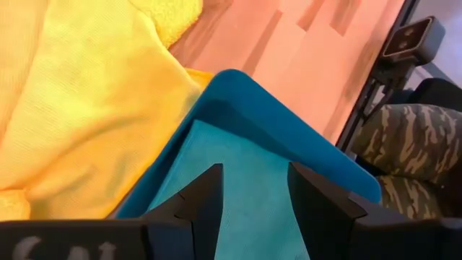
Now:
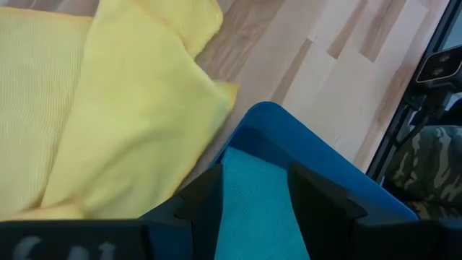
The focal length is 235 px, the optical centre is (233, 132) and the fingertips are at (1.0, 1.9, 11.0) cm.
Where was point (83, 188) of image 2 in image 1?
[32, 177]
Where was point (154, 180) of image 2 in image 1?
[115, 167]
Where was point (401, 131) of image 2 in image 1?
[368, 104]
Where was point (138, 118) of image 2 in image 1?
[99, 106]
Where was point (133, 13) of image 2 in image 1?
out of view
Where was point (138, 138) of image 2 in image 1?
[98, 124]
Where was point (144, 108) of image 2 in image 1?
[106, 96]
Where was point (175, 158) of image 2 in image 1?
[140, 145]
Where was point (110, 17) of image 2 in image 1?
out of view
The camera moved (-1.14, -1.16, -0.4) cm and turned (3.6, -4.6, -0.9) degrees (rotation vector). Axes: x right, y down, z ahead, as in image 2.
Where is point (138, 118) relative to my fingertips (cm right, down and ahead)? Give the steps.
Same point in image 1: (99, 106)
Lens distortion: too large to triangulate
Depth ≈ 21.2 cm
Right of the camera = (x - centre x) * depth / focal length = (138 - 233) * 21.2 / 235 = -8.6 cm
Down from the camera = (y - centre y) * depth / focal length = (118 - 132) * 21.2 / 235 = -1.3 cm
From the fingertips = (right, down, depth) - fingertips = (-8.6, -1.3, 21.2) - (1.0, 1.9, 11.0) = (-9.6, -3.2, 10.2) cm
Would closing now pinch that exact spot? no
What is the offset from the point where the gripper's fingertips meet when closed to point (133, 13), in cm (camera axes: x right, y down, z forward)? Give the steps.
Same point in image 1: out of view, so can't triangulate
Depth ≈ 21.6 cm
Right of the camera ≈ -9.3 cm
Down from the camera ≈ -11.1 cm
From the fingertips = (right, down, depth) - fingertips = (-9.3, -11.1, 21.6) - (1.0, 1.9, 11.0) = (-10.3, -13.0, 10.6) cm
Would closing now pinch that exact spot? no
